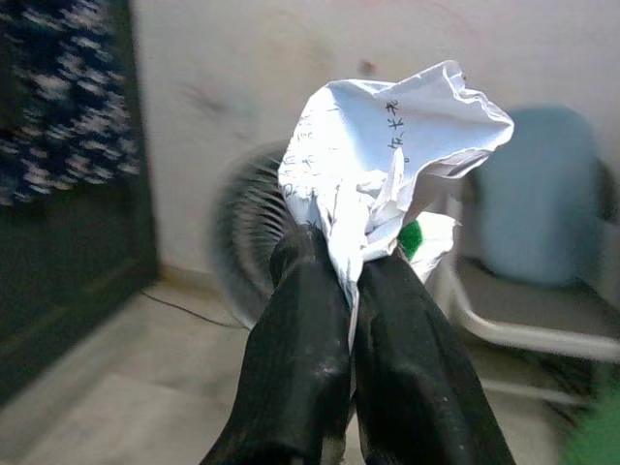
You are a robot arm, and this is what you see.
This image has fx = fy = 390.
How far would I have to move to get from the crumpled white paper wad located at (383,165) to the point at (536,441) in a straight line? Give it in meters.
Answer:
1.16 m
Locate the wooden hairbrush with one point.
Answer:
Can't see any wooden hairbrush
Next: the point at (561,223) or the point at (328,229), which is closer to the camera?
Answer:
The point at (328,229)
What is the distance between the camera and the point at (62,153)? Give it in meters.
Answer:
0.98 m
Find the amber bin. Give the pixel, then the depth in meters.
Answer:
Not in frame
